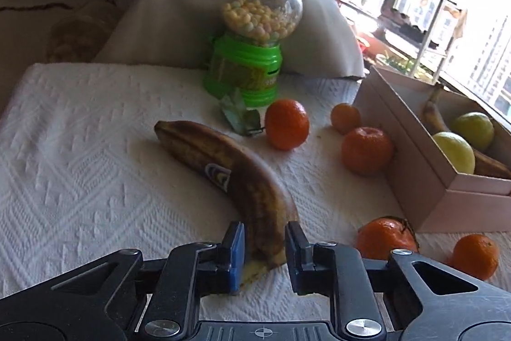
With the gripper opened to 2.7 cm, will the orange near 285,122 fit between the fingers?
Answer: No.
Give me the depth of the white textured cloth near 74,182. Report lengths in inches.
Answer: 8.5 in.
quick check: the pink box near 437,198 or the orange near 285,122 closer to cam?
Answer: The pink box.
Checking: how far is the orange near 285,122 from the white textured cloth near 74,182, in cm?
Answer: 17.8 cm.
